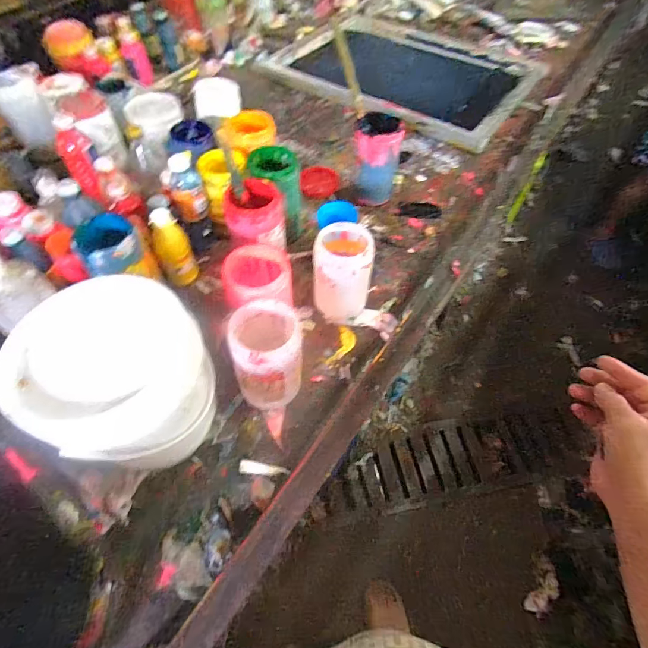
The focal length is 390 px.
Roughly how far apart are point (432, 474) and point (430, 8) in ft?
5.899

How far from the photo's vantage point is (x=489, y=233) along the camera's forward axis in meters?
2.138

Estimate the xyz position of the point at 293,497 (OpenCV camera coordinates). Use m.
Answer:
(-0.043, 0.243, 0.551)

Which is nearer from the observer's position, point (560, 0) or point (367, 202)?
point (367, 202)

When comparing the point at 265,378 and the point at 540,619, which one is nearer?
the point at 265,378

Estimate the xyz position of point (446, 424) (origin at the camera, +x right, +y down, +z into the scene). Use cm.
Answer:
(51.2, 42.0, 164.8)

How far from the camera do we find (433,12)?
1.520m

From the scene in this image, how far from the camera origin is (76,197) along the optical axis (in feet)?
2.175

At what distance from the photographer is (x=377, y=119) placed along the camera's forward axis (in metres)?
0.783

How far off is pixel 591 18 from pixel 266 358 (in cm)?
191.6

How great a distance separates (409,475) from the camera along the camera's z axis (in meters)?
1.485

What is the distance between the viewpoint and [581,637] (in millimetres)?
1200

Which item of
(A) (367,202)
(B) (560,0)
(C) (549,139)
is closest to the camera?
(A) (367,202)

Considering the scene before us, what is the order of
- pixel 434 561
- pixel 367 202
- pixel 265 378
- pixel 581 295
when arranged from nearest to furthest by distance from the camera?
pixel 265 378 < pixel 367 202 < pixel 434 561 < pixel 581 295

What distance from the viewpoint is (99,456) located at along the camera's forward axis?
421 mm

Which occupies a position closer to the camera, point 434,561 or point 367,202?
point 367,202

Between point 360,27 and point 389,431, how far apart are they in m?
1.561

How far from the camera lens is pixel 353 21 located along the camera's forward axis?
1505 millimetres

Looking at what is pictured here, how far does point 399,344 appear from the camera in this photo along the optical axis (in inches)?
26.33

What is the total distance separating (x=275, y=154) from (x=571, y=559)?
1537 millimetres

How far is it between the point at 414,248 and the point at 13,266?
2.180 feet

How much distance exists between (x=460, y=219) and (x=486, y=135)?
0.974ft

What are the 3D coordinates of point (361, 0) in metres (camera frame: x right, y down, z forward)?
(0.147, -1.280, 1.554)
